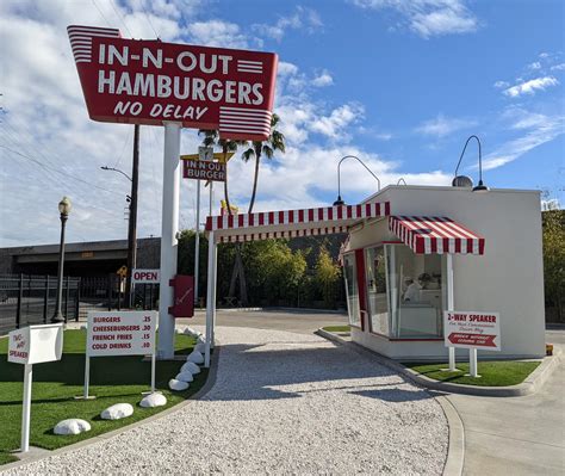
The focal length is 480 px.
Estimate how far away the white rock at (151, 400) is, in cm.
676.2
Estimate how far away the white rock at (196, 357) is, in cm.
1040.2
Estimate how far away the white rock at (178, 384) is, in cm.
792.2
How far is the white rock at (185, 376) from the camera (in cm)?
846.1
